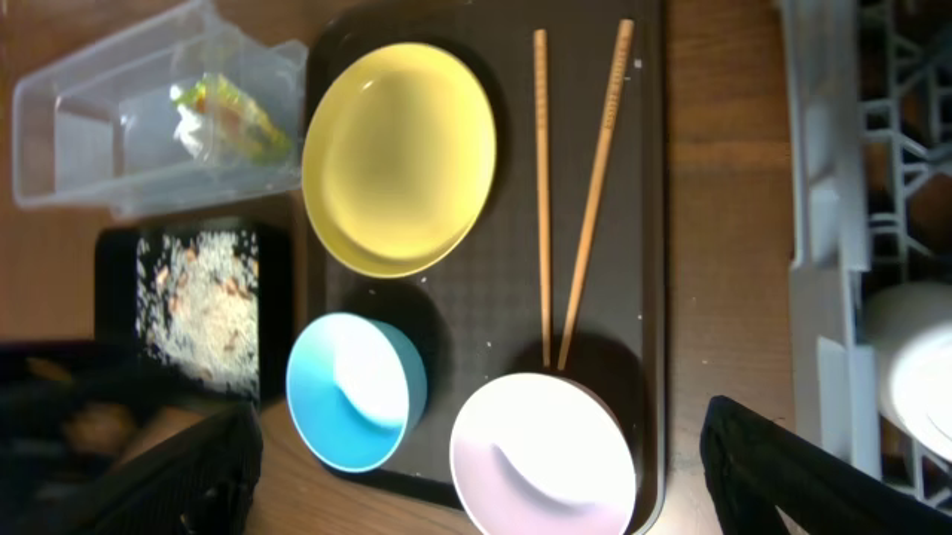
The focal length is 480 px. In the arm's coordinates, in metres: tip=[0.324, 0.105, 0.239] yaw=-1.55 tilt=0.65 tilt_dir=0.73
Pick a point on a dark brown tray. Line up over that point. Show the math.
Dark brown tray: pixel (464, 306)
Going straight down, the gripper lands at: (639, 335)
Offset right in the picture ≈ -0.128 m
Offset up in the picture ≈ 0.016 m
Picture right, in the arm's axes = (cos(yaw), sin(yaw)) = (cos(-1.55), sin(-1.55)) = (0.021, -1.000)
Picture up, in the arm's axes = (-sin(yaw), cos(yaw)) = (1.000, 0.021)
Move = offset right × picture right + offset up × picture up = -0.128 × (0.021, -1.000) + 0.016 × (1.000, 0.021) = (0.013, 0.128) m
Target = tip + move = (0.324, 0.105) + (0.013, 0.128) = (0.337, 0.233) m
Distance to move = √(0.013² + 0.128²) = 0.129 m
Lined up before the move (within 0.02 m)? 0.129 ≥ 0.02, so no
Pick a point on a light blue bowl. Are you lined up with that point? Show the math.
Light blue bowl: pixel (354, 364)
Going straight down, the gripper lands at: (639, 335)
Offset right in the picture ≈ -0.229 m
Offset up in the picture ≈ -0.035 m
Picture right, in the arm's axes = (cos(yaw), sin(yaw)) = (cos(-1.55), sin(-1.55)) = (0.021, -1.000)
Picture up, in the arm's axes = (-sin(yaw), cos(yaw)) = (1.000, 0.021)
Move = offset right × picture right + offset up × picture up = -0.229 × (0.021, -1.000) + (-0.035) × (1.000, 0.021) = (-0.040, 0.228) m
Target = tip + move = (0.324, 0.105) + (-0.040, 0.228) = (0.284, 0.333) m
Distance to move = √((-0.040)² + 0.228²) = 0.231 m
Lined up (within 0.02 m)? 0.231 ≥ 0.02, so no
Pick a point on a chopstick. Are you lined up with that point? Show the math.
Chopstick: pixel (626, 27)
Going straight down, the gripper lands at: (639, 335)
Offset right in the picture ≈ -0.005 m
Offset up in the picture ≈ 0.203 m
Picture right, in the arm's axes = (cos(yaw), sin(yaw)) = (cos(-1.55), sin(-1.55)) = (0.021, -1.000)
Picture up, in the arm's axes = (-sin(yaw), cos(yaw)) = (1.000, 0.021)
Move = offset right × picture right + offset up × picture up = -0.005 × (0.021, -1.000) + 0.203 × (1.000, 0.021) = (0.203, 0.009) m
Target = tip + move = (0.324, 0.105) + (0.203, 0.009) = (0.527, 0.114) m
Distance to move = √(0.203² + 0.009²) = 0.203 m
Lined up (within 0.02 m)? 0.203 ≥ 0.02, so no
